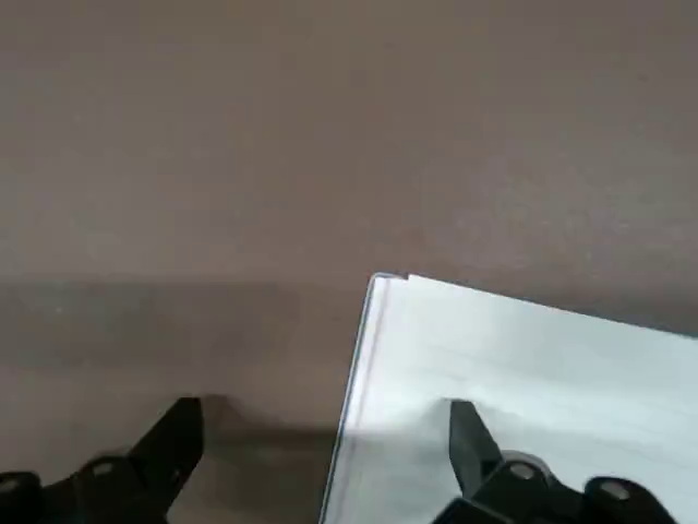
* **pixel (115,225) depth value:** 153mm.
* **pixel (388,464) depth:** 145mm.
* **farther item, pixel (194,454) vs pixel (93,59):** Pixel (93,59).
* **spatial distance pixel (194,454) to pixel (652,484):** 150mm.
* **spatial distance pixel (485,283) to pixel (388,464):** 71mm.
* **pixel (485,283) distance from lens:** 150mm.
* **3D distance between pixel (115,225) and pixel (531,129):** 155mm.
